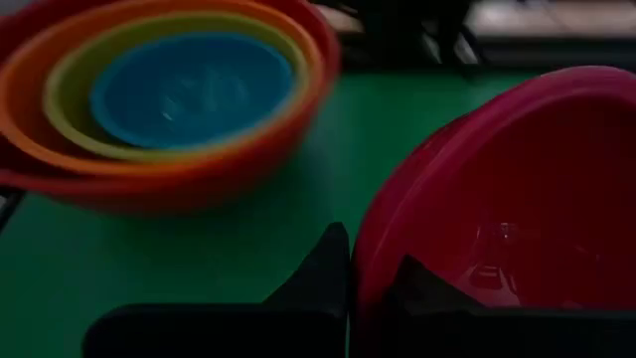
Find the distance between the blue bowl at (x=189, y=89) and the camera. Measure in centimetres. 27.0 centimetres
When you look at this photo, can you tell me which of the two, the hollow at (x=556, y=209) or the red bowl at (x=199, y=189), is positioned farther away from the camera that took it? the red bowl
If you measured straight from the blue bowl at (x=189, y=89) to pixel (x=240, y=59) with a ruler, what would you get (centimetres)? 5.0 centimetres
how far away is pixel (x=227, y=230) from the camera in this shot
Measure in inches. 10.3 inches
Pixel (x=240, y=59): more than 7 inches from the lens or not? yes
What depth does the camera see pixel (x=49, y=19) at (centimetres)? 25.5 centimetres
